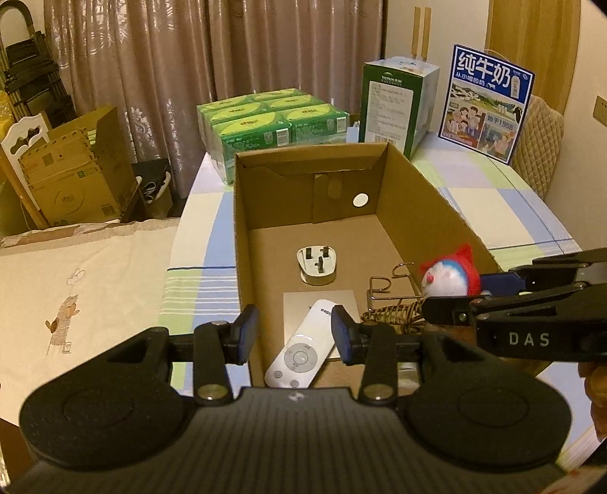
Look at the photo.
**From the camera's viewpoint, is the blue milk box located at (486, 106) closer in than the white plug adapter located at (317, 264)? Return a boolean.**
False

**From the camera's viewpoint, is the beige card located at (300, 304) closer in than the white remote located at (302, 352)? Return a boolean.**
False

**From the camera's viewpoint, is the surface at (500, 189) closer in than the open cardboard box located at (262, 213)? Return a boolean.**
False

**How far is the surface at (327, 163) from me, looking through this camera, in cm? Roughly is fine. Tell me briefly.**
The distance from the camera to the surface at (327, 163) is 36 cm.

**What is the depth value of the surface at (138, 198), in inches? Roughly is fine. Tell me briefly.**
In this image, the depth of the surface at (138, 198) is roughly 45 in.

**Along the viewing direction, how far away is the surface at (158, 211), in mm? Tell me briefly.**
The range from the camera to the surface at (158, 211) is 1354 mm.

